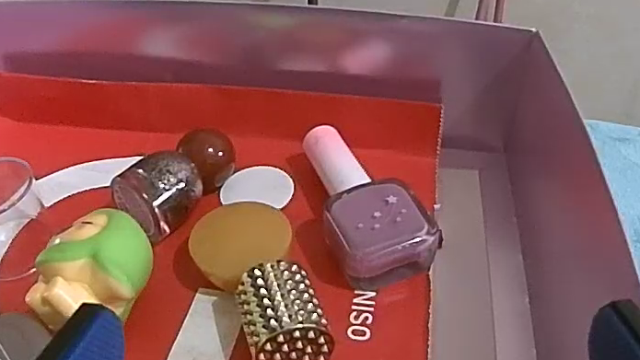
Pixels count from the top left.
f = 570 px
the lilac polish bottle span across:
3.4 centimeters
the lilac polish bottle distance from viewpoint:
19.8 centimeters
